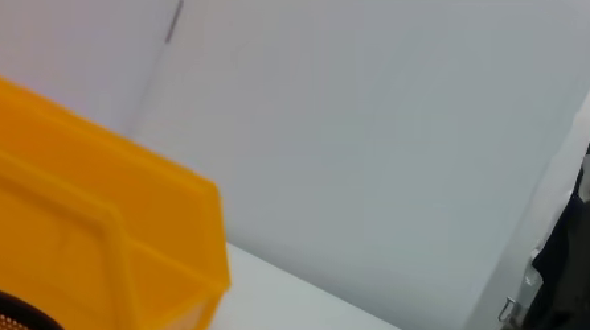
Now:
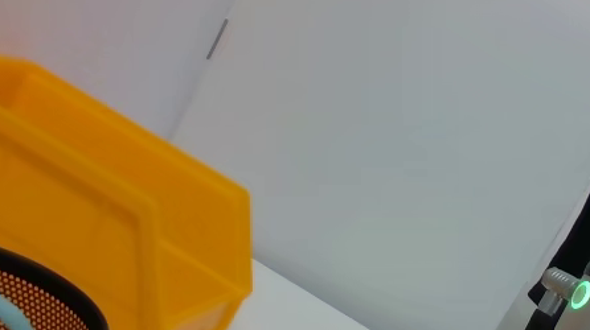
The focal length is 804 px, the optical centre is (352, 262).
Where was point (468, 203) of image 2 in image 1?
[443, 173]
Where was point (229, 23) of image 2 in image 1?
[184, 8]
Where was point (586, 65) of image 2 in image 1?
[550, 22]
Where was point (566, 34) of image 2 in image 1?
out of view
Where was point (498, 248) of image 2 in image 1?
[476, 215]
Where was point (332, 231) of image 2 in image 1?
[309, 212]
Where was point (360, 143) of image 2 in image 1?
[329, 120]
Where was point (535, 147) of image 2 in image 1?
[505, 110]
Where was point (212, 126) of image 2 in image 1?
[177, 115]
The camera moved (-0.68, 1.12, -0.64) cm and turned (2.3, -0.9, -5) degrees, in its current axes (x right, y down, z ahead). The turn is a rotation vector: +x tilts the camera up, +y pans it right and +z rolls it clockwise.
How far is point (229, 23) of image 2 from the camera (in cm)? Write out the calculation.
Same point in image 1: (184, 8)
Lens distortion: small
With the camera's turn undone = (184, 8) rotated by (-2.3, 0.9, 5) degrees = (220, 31)
Shift in x = 220 - 229 = -9 px, too small to triangulate
Depth ≈ 80.2 cm
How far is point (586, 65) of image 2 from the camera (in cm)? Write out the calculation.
Same point in image 1: (550, 22)
Lens distortion: small
With the camera's turn undone = (550, 22) rotated by (-2.3, 0.9, 5) degrees = (580, 74)
Shift in y = 74 - 65 = 9 px, too small to triangulate
Depth ≈ 77.1 cm
